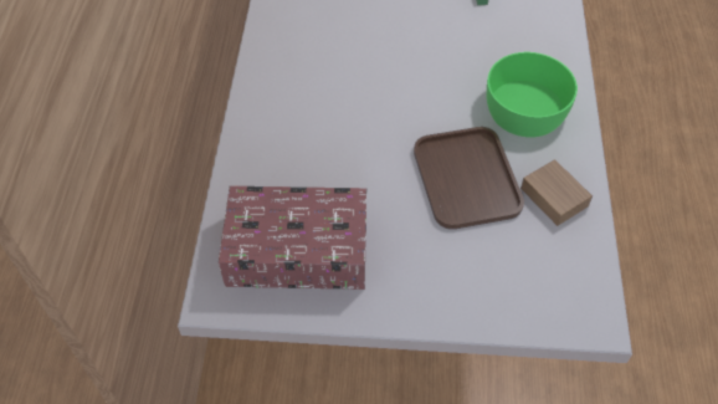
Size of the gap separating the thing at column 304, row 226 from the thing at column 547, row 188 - 23 cm
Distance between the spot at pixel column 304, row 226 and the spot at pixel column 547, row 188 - 35 cm
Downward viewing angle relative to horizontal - 55°
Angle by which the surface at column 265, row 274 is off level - 90°
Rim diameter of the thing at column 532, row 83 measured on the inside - 13 cm
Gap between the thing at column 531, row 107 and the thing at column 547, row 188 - 6 cm
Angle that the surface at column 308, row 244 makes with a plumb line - 90°
